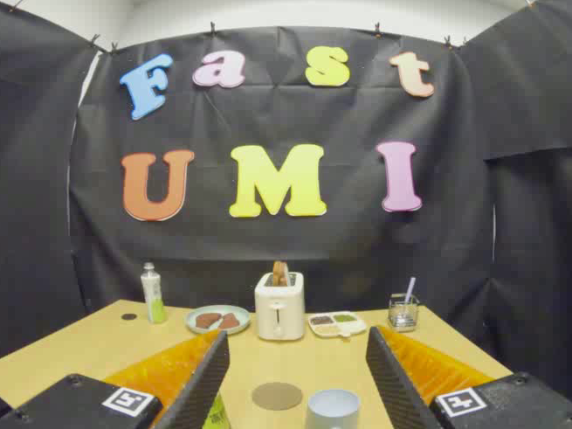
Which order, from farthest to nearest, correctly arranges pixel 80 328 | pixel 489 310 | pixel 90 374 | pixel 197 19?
pixel 197 19, pixel 489 310, pixel 80 328, pixel 90 374

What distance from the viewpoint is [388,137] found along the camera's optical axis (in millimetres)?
1006

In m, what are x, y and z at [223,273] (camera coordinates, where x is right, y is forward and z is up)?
(-0.223, 0.970, -0.238)

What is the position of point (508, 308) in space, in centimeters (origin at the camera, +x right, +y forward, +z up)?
(87.8, 78.4, -42.4)

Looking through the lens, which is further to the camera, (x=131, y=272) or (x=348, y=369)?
(x=131, y=272)

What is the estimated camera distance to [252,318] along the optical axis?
849mm

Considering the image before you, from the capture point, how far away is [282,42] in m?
1.054

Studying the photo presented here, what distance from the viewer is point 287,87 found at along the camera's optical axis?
104.1cm

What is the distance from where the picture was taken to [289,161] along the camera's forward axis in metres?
1.018

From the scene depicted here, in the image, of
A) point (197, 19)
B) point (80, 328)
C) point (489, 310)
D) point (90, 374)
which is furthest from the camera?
point (197, 19)

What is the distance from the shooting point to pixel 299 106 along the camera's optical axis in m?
1.035

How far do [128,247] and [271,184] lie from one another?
623 millimetres

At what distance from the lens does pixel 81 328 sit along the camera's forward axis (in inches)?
23.34

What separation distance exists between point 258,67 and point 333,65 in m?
0.318

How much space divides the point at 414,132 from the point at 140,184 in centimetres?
110.6

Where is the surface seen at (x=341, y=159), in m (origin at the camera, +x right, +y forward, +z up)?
(0.205, 1.012, 0.234)

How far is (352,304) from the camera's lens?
96.2 centimetres

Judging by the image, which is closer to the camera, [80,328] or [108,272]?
[80,328]

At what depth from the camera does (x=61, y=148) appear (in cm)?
87.6

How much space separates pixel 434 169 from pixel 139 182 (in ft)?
3.820

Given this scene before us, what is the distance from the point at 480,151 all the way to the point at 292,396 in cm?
119.6

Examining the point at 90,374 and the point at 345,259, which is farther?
the point at 345,259

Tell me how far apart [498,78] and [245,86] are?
3.542ft
